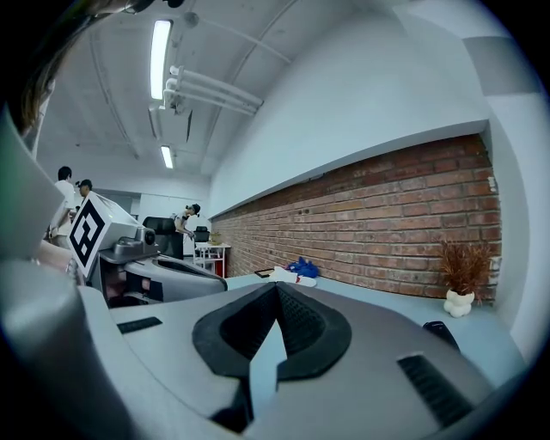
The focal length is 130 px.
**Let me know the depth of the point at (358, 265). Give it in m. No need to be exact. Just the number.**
0.60

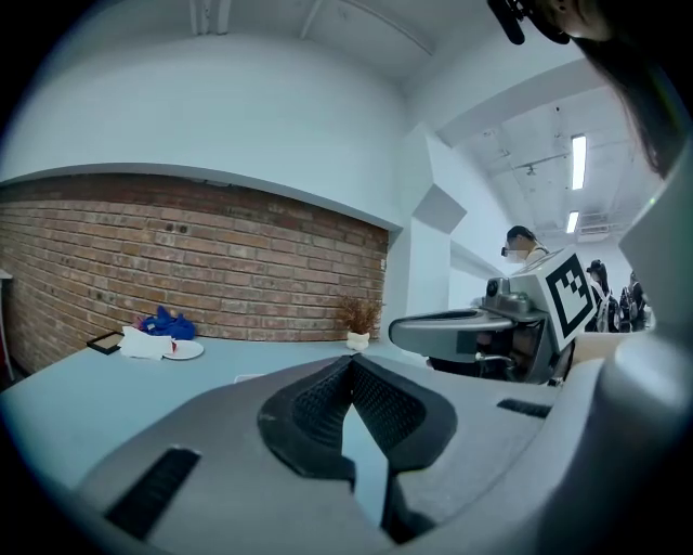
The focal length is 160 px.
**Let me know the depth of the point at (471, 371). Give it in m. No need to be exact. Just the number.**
0.12

